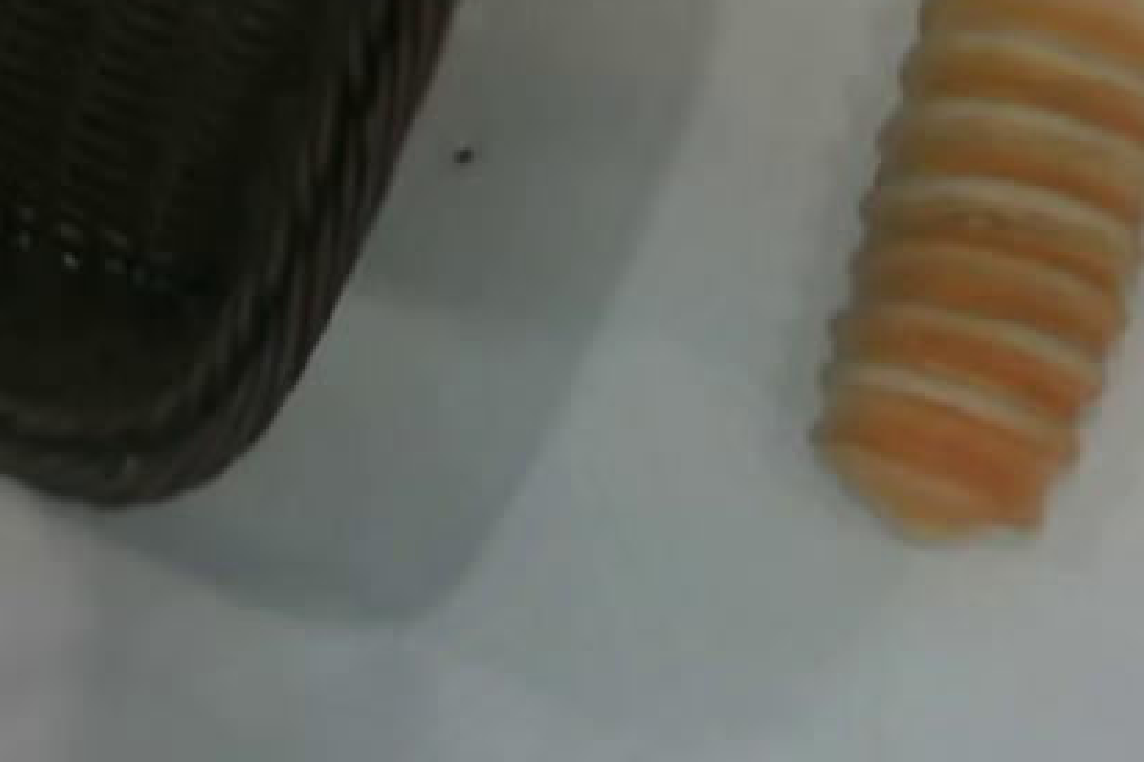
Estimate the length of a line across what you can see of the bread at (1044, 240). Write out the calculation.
Actual size ≈ 6.3 cm
Edges: (871, 189), (1139, 268)
Size in the image = √((1139 - 871)² + (268 - 189)²) = 279 px
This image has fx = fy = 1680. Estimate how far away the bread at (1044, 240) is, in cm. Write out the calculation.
Depth = focal length × actual size / size in the image = 1680 × 6.3 / 279 = 37.9 cm
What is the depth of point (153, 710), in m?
0.431
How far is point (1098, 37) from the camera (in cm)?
38.5
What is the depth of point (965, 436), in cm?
36.7
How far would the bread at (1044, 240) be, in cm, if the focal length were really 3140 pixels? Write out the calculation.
Depth = focal length × actual size / size in the image = 3140 × 6.3 / 279 = 70.9 cm
